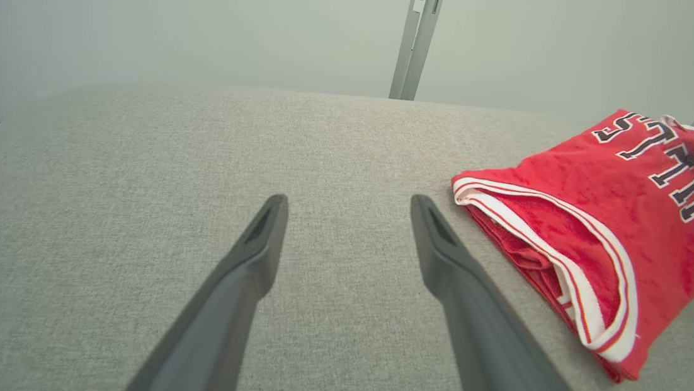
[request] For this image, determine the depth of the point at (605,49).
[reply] 80.8 centimetres.
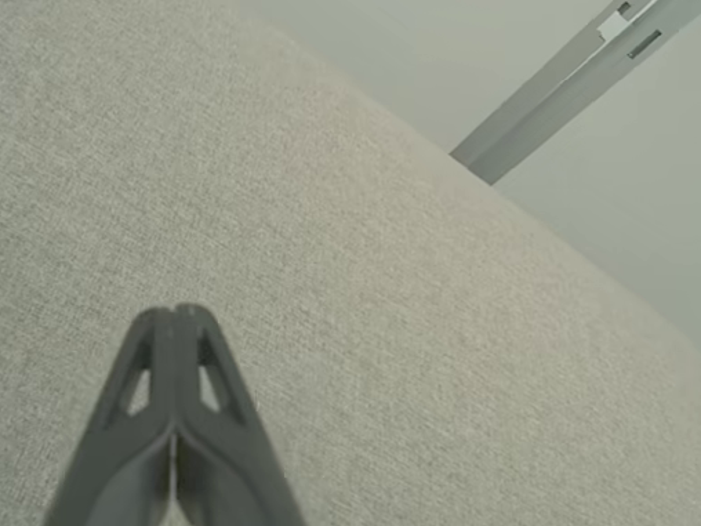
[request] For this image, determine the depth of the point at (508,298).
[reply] 40.9 centimetres.
